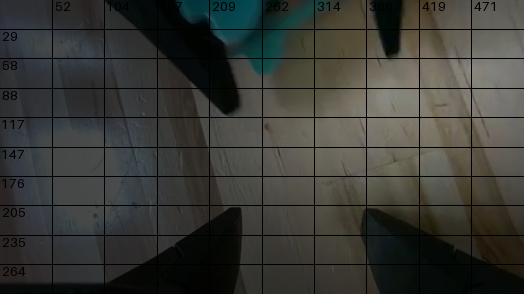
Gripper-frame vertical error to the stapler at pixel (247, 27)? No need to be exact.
6 cm up
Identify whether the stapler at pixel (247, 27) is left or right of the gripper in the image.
left
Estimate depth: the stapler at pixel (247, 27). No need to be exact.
9 cm
